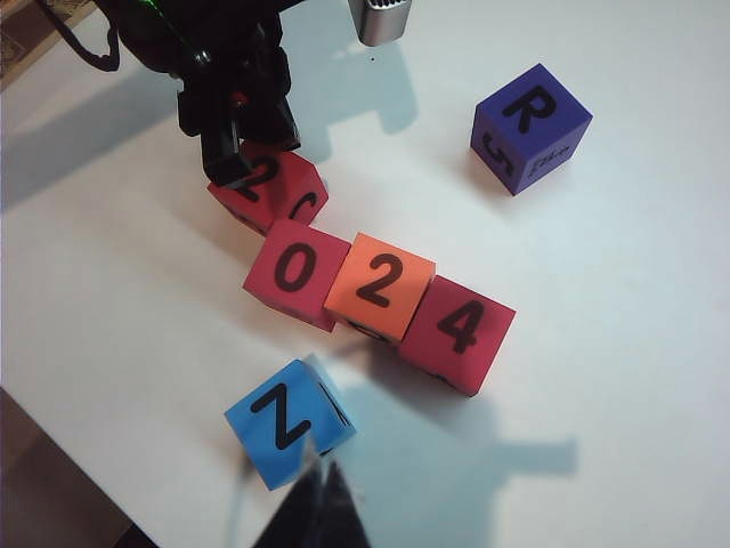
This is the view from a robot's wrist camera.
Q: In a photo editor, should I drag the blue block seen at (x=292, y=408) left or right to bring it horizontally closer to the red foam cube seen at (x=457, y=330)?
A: right
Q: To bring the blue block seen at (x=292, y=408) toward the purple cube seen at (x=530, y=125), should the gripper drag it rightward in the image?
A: yes
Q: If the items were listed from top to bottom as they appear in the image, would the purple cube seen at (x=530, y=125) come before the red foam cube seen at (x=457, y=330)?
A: yes
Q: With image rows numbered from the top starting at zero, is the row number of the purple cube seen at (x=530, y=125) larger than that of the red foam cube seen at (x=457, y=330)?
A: no
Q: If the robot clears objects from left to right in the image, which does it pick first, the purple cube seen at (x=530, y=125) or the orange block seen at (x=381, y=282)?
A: the orange block
